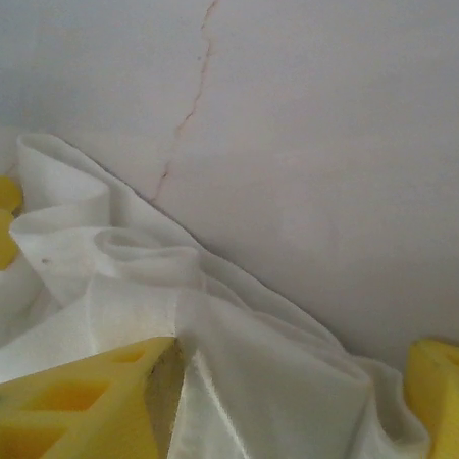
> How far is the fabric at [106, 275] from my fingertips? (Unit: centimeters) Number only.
6.3
